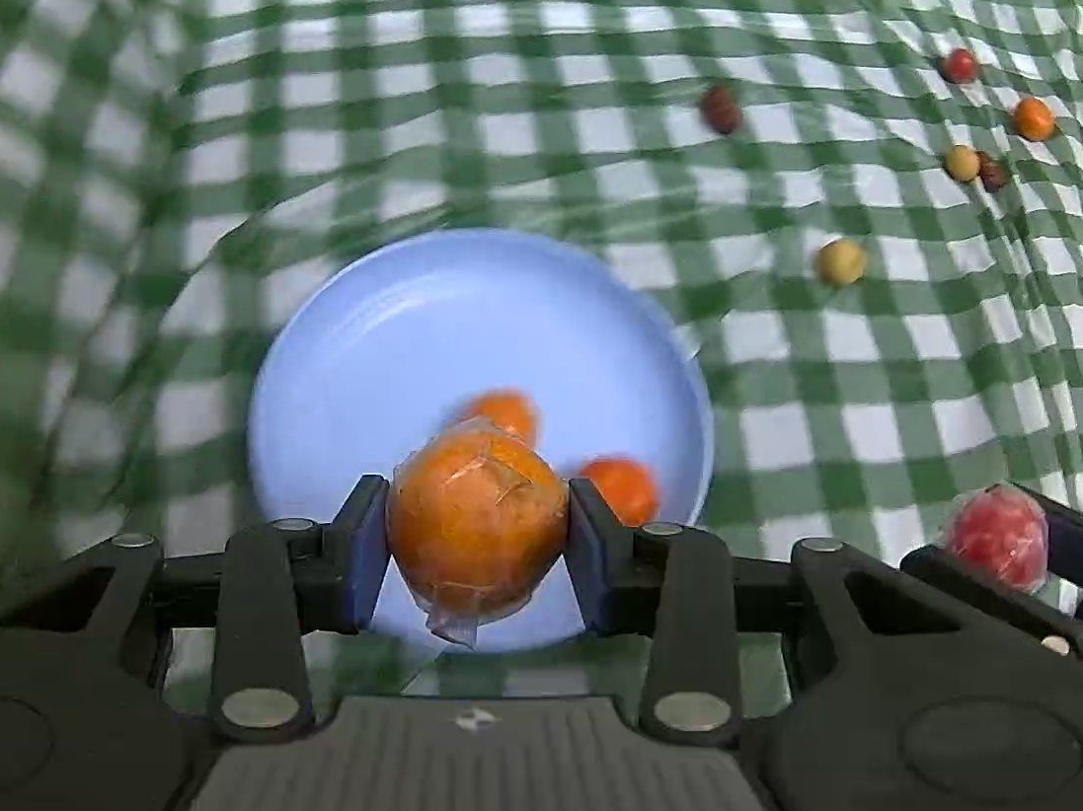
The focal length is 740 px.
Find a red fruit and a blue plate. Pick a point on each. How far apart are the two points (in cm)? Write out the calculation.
Red fruit: pixel (998, 528), depth ≈ 13.9 cm
Blue plate: pixel (439, 319), depth ≈ 35.7 cm
Difference across the image ≈ 15.3 cm
Depth difference = 35.7 − 13.9 = 21.8 cm
Straight-line distance = √(difference across the image² + depth difference²) = √(15.3² + 21.8²) = 26.6 cm
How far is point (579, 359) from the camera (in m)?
0.351
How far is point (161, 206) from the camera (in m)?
0.391
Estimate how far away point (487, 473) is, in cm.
13.0
